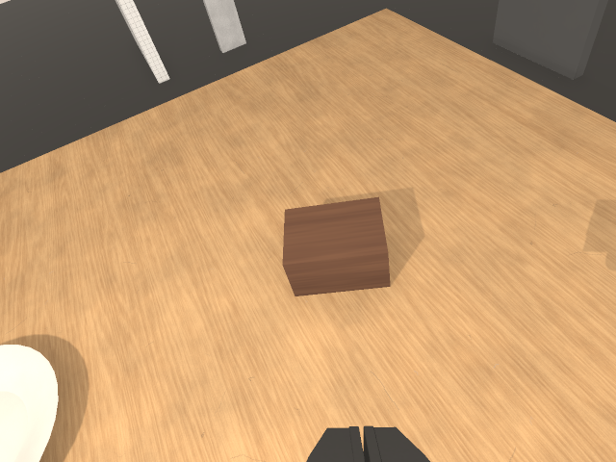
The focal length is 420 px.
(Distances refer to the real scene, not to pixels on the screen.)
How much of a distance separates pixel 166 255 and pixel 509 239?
322 mm

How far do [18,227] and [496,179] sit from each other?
20.93 inches

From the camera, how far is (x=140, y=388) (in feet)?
1.090

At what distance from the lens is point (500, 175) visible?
40.7cm

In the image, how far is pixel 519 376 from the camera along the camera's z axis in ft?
0.939

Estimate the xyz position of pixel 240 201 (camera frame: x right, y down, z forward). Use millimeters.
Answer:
(-73, -32, 451)

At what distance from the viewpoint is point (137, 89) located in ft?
6.672

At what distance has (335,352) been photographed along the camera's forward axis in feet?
1.055

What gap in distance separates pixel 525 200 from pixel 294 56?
0.414 metres

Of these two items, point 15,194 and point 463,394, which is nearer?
point 463,394

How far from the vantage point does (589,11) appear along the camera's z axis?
4.287ft

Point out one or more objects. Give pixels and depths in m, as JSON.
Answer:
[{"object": "block", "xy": [336, 247], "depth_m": 0.327}]

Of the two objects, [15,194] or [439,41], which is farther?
[439,41]

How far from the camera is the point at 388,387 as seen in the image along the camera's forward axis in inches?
11.72

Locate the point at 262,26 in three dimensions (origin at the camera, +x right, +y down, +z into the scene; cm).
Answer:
(-24.4, -109.2, 223.4)

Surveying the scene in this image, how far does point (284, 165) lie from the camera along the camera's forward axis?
0.477 m

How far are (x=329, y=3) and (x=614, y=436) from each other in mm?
2428

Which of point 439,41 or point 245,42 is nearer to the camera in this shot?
point 439,41
